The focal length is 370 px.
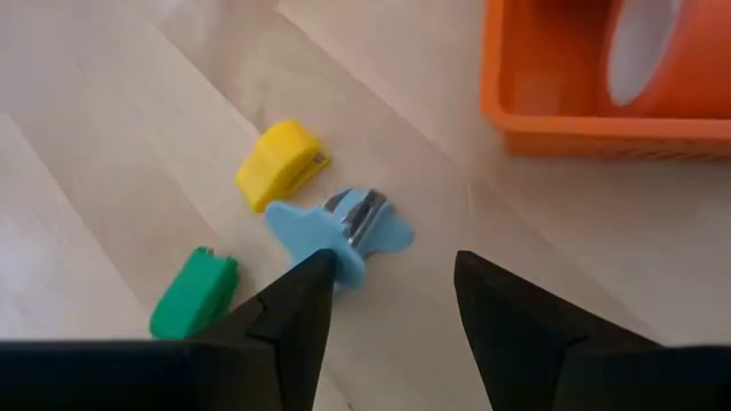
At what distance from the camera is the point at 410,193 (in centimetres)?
14.5

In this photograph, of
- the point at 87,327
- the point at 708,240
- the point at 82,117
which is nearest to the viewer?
the point at 708,240

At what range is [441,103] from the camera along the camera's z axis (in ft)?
0.492

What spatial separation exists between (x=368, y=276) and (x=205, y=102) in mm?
113

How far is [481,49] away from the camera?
0.494 ft

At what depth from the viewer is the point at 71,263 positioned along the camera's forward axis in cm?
17.2

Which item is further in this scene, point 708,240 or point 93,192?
point 93,192

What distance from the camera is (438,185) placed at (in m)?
0.144

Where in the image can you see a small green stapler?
(195,293)

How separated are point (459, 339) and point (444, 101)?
91 mm

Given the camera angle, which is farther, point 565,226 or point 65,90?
point 65,90

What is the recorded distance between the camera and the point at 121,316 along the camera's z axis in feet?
0.529

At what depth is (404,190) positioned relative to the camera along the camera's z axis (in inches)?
5.76

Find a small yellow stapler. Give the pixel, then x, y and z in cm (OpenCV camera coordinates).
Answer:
(281, 166), at (-3.1, -1.5, 14.1)

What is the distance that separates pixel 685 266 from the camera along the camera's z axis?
0.121 meters

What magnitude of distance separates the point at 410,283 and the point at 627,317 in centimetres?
7.2

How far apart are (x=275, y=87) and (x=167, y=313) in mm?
104

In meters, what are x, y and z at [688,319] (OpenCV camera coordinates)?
(0.104, 0.037, 0.118)

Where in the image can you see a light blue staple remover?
[342,228]

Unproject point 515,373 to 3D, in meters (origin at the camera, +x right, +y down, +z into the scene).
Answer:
(0.030, 0.033, 0.073)
